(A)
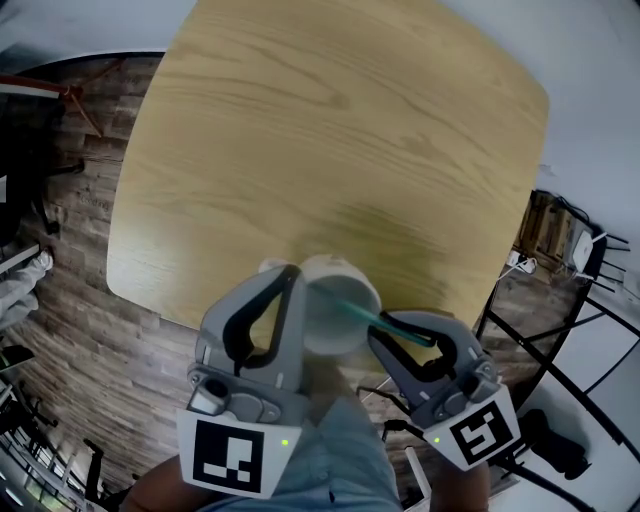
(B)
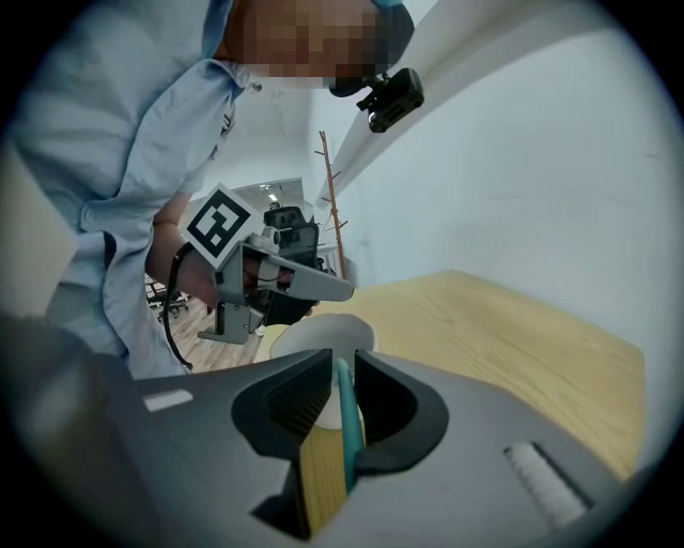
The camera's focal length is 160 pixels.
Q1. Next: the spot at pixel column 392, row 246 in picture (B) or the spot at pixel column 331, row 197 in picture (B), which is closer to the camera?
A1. spot at pixel column 392, row 246 in picture (B)

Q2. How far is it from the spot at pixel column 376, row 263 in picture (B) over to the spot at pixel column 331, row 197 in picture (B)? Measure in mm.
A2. 589

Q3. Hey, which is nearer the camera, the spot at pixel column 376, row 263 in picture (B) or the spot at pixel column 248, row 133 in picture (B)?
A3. spot at pixel column 376, row 263 in picture (B)

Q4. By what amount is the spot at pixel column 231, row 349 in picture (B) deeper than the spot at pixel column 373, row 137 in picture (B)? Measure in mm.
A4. 503

